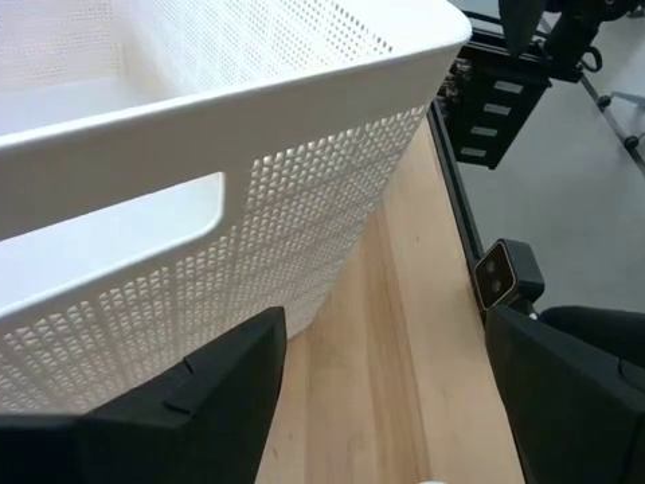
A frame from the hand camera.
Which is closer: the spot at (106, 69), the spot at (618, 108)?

The spot at (106, 69).

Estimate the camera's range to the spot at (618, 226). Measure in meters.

1.76 meters.

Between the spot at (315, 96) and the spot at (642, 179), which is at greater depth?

The spot at (642, 179).

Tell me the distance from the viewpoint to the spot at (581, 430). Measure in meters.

0.07 meters.

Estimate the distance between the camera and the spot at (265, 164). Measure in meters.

0.12 meters.

